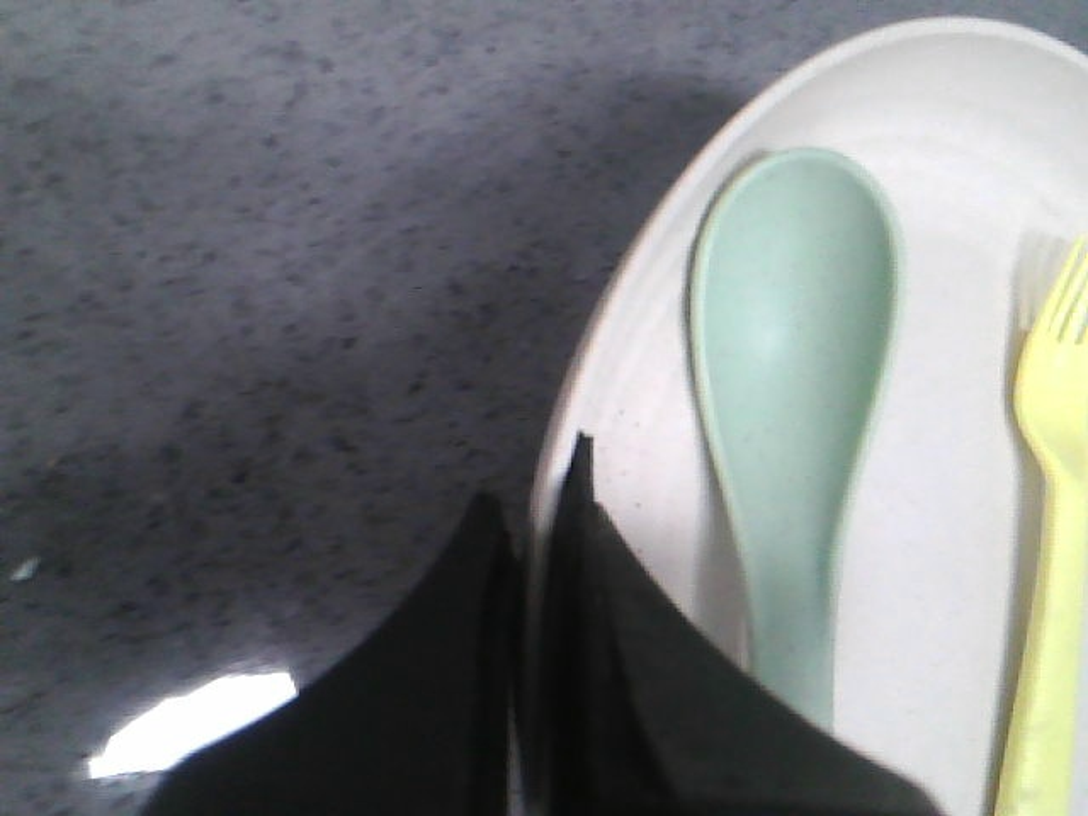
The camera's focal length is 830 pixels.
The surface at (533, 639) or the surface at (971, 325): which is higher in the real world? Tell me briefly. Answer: Of the surface at (533, 639) and the surface at (971, 325), the surface at (533, 639) is higher.
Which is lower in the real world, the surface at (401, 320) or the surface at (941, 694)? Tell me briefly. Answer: Of the surface at (401, 320) and the surface at (941, 694), the surface at (401, 320) is lower.
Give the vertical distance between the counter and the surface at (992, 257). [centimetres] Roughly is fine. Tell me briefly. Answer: Relative to the counter, the height of the surface at (992, 257) is 7 cm.
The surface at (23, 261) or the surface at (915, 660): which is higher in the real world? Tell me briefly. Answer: The one that's higher is the surface at (915, 660).
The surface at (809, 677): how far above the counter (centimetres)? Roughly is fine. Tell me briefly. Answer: The surface at (809, 677) is 6 cm above the counter.
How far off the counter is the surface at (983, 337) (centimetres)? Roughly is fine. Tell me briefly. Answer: Relative to the counter, the height of the surface at (983, 337) is 7 cm.
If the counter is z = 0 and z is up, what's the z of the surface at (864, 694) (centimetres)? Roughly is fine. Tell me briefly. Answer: The surface at (864, 694) is 6 cm above the counter.
